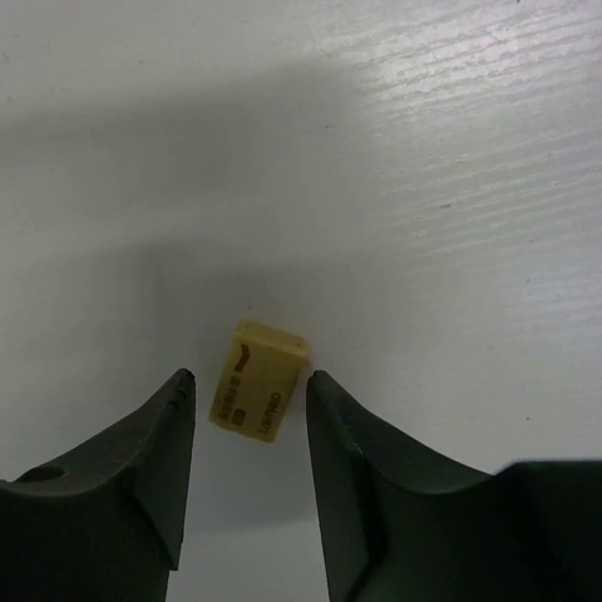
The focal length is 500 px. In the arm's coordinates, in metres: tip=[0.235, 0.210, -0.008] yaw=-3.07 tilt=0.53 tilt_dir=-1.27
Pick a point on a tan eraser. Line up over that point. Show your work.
Tan eraser: pixel (257, 383)
Spot straight below the gripper: (250, 381)
Offset right in the image ~ 0.003 m
Offset up in the image ~ 0.002 m
Image right, in the arm's axes = (cos(yaw), sin(yaw)) = (cos(-3.07), sin(-3.07)) = (-0.997, -0.072)
Image up, in the arm's axes = (-sin(yaw), cos(yaw)) = (0.072, -0.997)
Move = offset right * image right + offset up * image up = 0.003 * (-0.997, -0.072) + 0.002 * (0.072, -0.997) = (-0.003, -0.002) m
Target = tip + move = (0.235, 0.210) + (-0.003, -0.002) = (0.232, 0.208) m
Distance to move = sqrt((-0.003)**2 + (-0.002)**2) = 0.004 m
Already lined up (within 0.02 m)? 0.004 < 0.02, so yes
